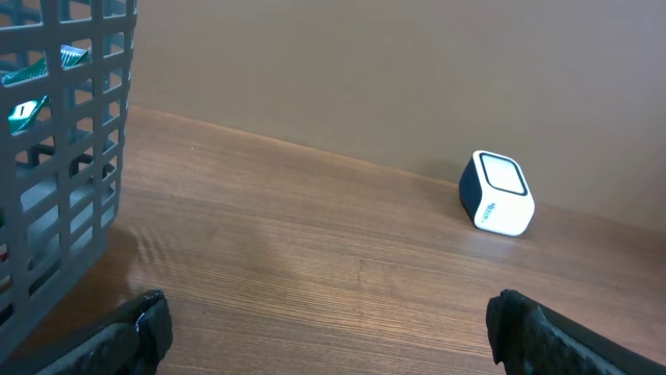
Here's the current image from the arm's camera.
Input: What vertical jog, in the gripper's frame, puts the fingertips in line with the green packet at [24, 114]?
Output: 3.4 cm up.
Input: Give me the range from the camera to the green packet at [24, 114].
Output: 15.8 cm.
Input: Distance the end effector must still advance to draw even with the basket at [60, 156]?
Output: 10.3 cm.
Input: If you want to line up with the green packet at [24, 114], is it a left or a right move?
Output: Left.
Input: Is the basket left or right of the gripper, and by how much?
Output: 15.2 cm left.
